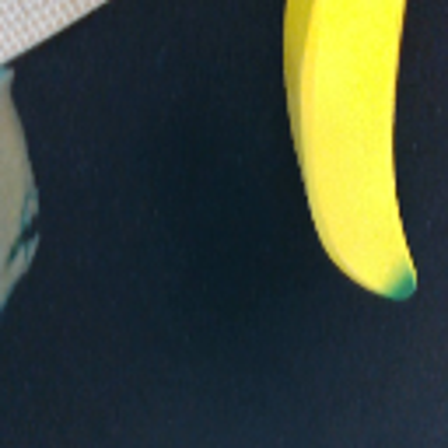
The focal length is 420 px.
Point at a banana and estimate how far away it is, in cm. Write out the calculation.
Position in the image: (355, 141)
Edge pixels: (298, 152), (392, 148)
Size in pixels = √((392 - 298)² + (152 - 148)²) = 94 px
Physical size ≈ 2.0 cm
Depth = focal length × physical size / size in pixels = 420 × 2.0 / 94 = 8.9 cm
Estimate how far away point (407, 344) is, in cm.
14.0
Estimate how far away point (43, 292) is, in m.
0.135
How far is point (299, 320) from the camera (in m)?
0.137
